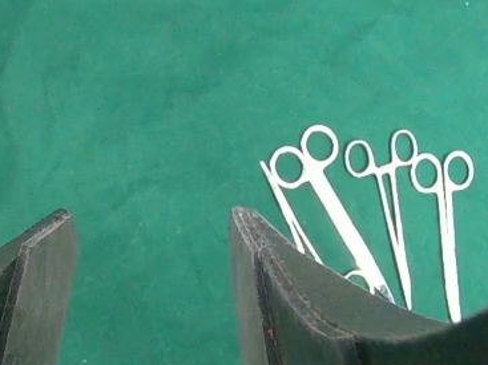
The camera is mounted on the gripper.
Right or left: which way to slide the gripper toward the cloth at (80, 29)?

Hmm, left.

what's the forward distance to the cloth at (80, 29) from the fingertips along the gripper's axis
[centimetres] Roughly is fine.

18 centimetres in the pointing direction.

